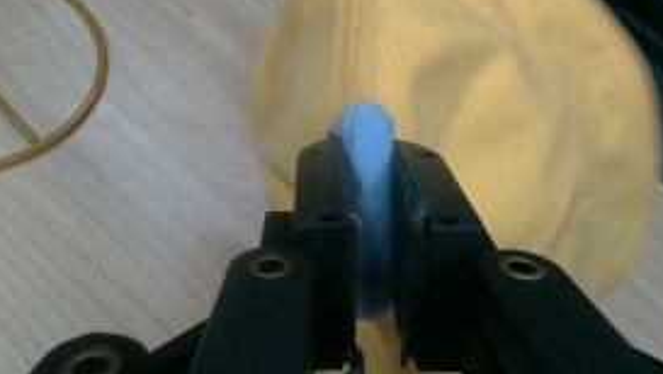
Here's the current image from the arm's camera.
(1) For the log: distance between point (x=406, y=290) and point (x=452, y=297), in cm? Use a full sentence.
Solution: A string stretched from point (x=406, y=290) to point (x=452, y=297) would measure 0.8 cm.
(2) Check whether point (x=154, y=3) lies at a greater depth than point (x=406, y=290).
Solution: Yes
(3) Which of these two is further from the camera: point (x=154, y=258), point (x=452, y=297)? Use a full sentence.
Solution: As for point (x=154, y=258) and point (x=452, y=297), the farther away is point (x=154, y=258).
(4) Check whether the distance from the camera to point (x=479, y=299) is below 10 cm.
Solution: Yes
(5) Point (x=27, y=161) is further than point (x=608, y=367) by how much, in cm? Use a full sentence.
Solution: The depth of point (x=27, y=161) minus the depth of point (x=608, y=367) comes out to 22.5 cm.
